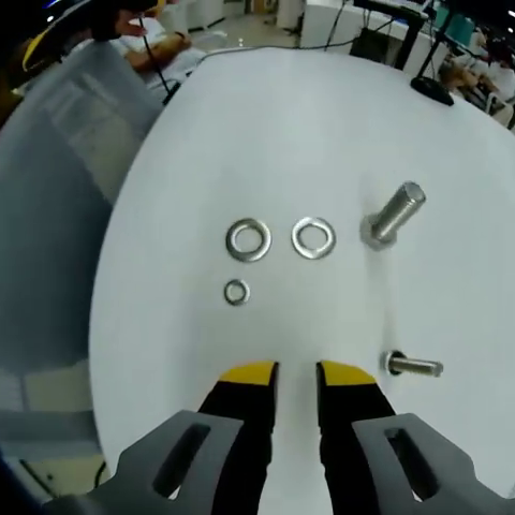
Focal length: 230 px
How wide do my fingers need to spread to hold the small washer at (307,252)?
35 millimeters

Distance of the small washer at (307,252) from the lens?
175 millimeters

